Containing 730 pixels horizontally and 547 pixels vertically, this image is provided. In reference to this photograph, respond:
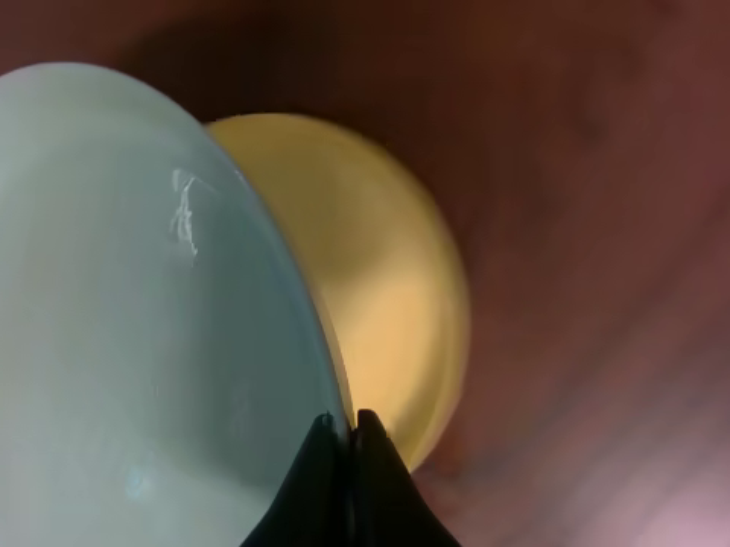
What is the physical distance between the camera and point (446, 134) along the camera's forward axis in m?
0.213

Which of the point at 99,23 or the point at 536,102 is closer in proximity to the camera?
the point at 536,102

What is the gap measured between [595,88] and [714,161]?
1.97 inches

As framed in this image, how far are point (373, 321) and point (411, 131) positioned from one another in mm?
84

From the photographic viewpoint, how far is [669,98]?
0.627 ft

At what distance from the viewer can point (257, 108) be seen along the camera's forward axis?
0.780 feet

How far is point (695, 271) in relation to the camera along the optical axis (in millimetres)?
188

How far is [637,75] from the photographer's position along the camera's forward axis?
194 millimetres

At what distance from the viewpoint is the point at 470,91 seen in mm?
210

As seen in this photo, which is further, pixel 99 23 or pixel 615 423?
pixel 99 23

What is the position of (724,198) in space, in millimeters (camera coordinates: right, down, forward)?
(130, -27, 186)

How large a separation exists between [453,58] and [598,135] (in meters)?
0.067

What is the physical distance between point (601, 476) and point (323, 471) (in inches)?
6.54

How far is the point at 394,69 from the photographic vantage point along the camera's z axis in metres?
0.220

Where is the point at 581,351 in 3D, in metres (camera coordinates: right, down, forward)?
(0.084, 0.031, 0.198)

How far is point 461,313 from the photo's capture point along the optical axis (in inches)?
8.22

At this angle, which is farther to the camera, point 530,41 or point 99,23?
point 99,23

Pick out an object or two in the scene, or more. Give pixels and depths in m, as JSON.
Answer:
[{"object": "yellow plate", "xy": [384, 289], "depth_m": 0.210}]
